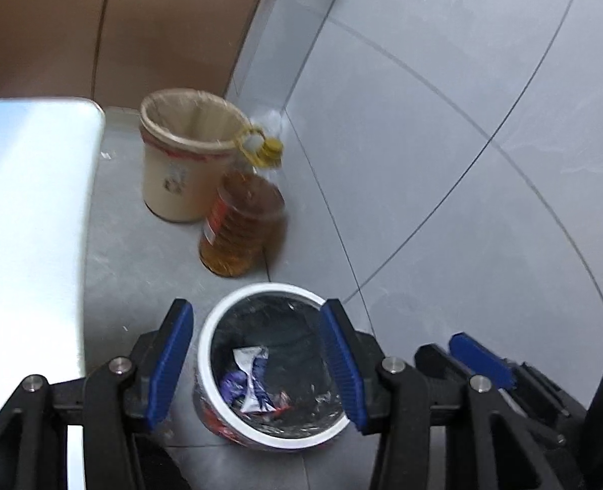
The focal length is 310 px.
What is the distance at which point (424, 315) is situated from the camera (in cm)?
36.8

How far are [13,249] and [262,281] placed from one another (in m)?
0.676

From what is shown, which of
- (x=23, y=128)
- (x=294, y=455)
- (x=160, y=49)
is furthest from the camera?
(x=160, y=49)

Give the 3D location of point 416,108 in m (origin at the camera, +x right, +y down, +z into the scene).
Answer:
(0.173, -0.192, 0.397)

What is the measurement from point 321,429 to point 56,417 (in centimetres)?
37.2

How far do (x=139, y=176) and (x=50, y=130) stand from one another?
67.6 cm

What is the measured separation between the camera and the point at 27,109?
0.201 metres

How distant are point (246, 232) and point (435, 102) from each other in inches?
17.75

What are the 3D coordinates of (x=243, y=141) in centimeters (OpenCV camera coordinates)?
(-10.9, -20.2, 57.0)

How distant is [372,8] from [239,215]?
0.513 m

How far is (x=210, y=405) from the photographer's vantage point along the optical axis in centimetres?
31.8

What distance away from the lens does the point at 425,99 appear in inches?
15.02

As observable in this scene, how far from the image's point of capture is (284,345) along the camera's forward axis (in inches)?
21.18

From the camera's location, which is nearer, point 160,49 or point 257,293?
point 257,293

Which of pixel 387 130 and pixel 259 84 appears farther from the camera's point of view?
pixel 259 84

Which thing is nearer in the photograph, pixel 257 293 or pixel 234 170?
pixel 257 293

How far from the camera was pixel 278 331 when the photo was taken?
1.728ft

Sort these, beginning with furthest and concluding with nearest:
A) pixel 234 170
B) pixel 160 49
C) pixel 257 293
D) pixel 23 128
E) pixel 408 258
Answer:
pixel 160 49 > pixel 234 170 > pixel 257 293 > pixel 408 258 > pixel 23 128

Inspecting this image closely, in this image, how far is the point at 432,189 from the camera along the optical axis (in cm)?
37.2

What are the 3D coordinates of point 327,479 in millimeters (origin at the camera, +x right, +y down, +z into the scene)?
(69, 454, 473)

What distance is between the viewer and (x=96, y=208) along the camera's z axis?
68.6 cm

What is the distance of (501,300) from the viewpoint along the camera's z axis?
0.893 feet

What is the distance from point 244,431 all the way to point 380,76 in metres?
0.567
